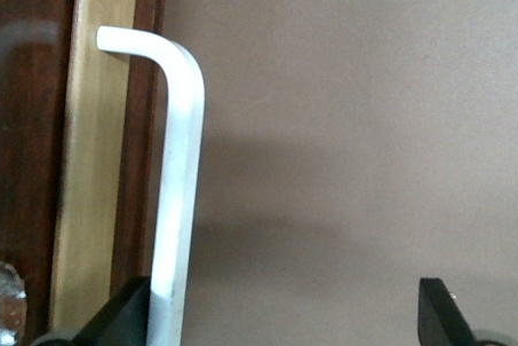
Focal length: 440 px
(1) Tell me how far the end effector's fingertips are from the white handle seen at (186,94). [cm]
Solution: ~8.5 cm.
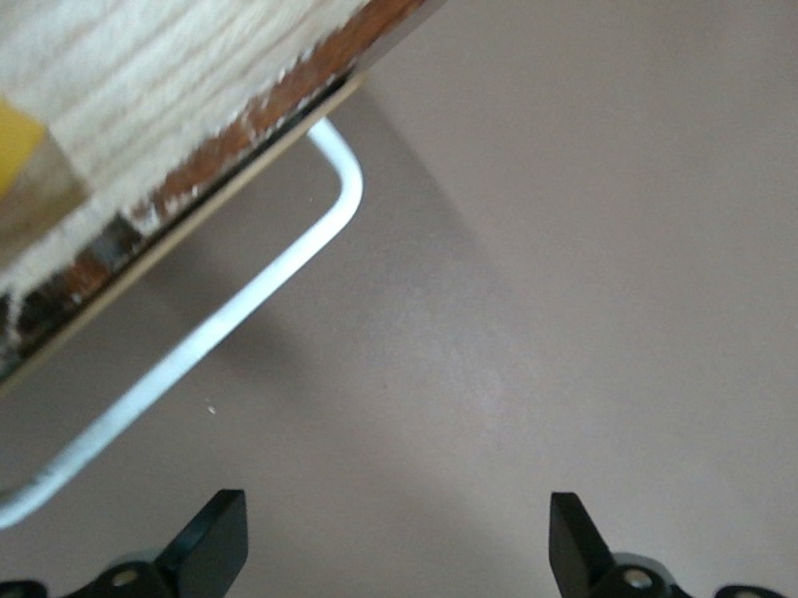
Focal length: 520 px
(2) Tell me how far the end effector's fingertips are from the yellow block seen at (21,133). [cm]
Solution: ~17.0 cm.
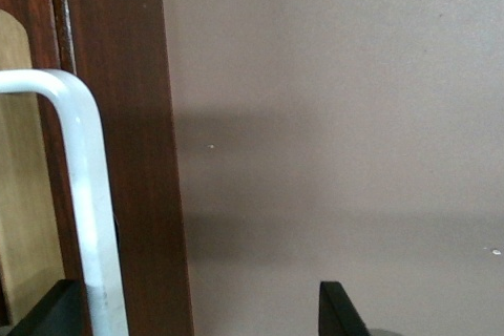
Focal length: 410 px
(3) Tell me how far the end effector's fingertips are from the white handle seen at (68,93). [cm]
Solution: ~9.6 cm.
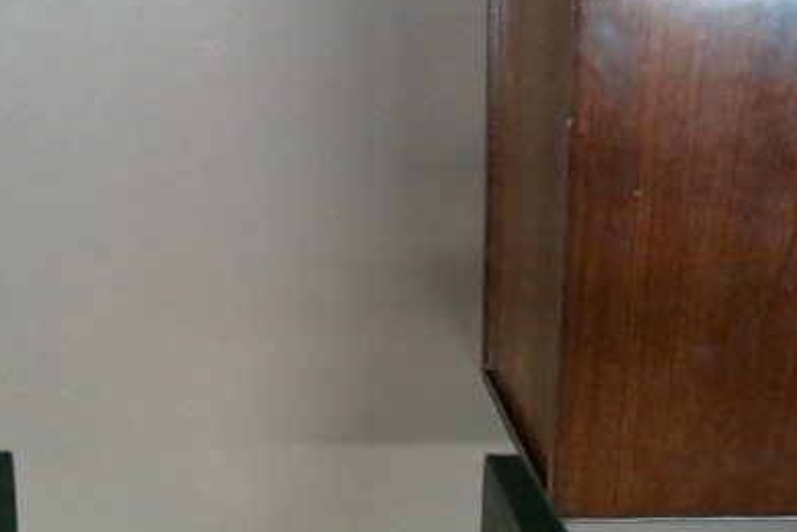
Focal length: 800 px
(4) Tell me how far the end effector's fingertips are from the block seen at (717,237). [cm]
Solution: ~34.9 cm.
